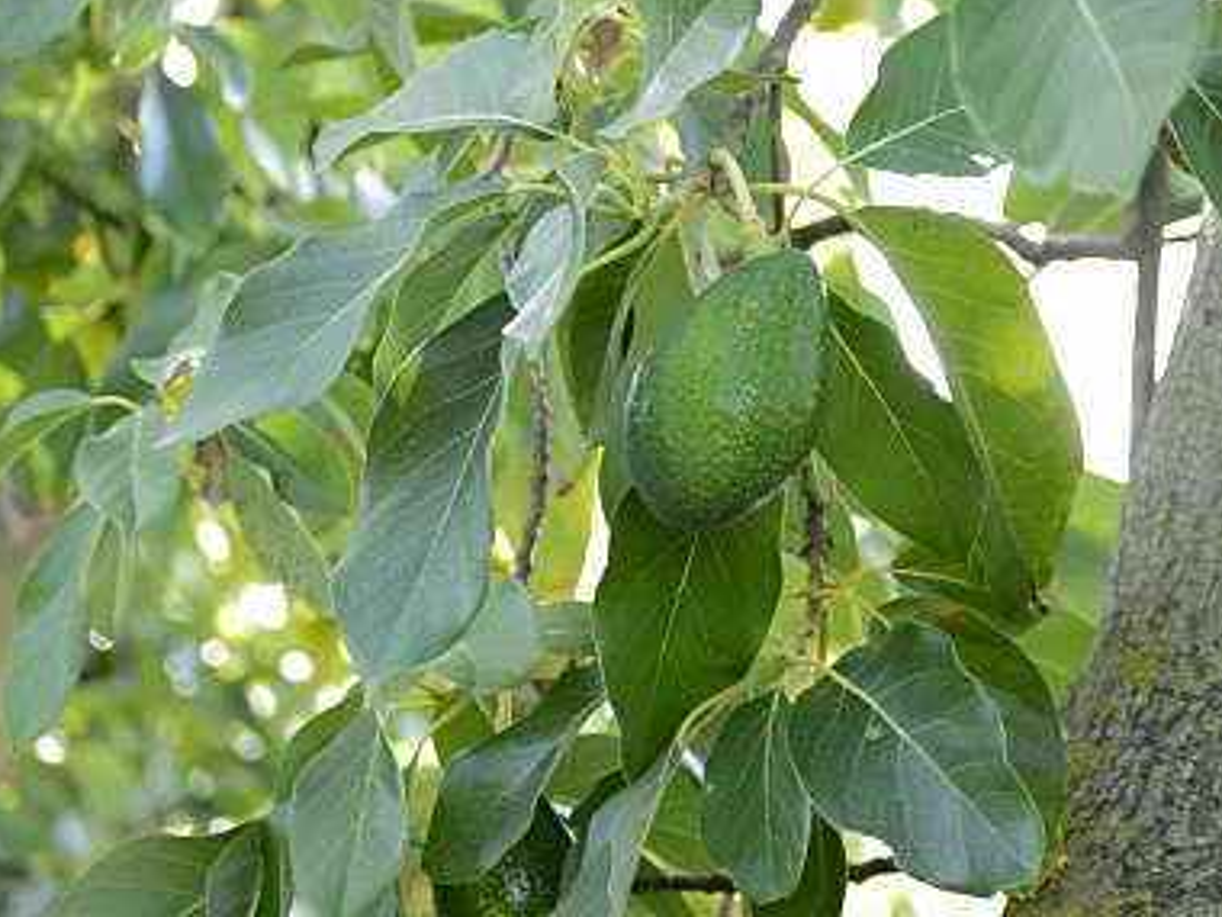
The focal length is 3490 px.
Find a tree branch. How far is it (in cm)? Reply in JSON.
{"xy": [731, 886], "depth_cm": 136.2}
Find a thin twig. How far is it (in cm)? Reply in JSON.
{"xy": [1146, 287], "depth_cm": 147.4}
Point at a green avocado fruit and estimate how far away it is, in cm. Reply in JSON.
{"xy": [731, 394], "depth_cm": 114.4}
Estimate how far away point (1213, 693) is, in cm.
136.6
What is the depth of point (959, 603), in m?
1.34
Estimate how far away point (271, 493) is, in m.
1.52
